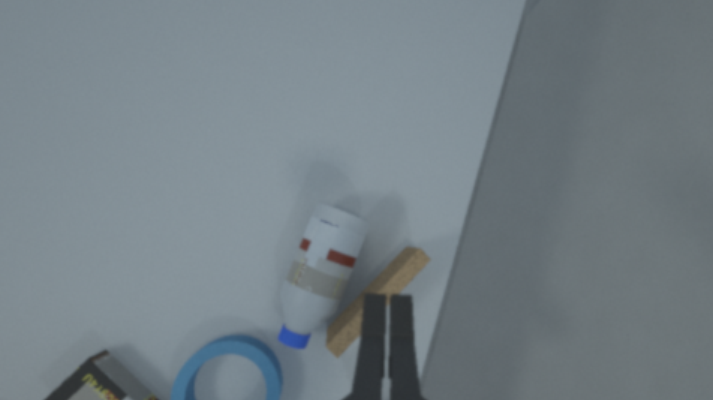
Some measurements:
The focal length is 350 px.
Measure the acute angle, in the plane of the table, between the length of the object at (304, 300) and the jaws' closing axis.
71°.
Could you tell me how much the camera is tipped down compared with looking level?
83°.
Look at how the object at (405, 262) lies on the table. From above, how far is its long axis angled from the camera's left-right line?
44°.
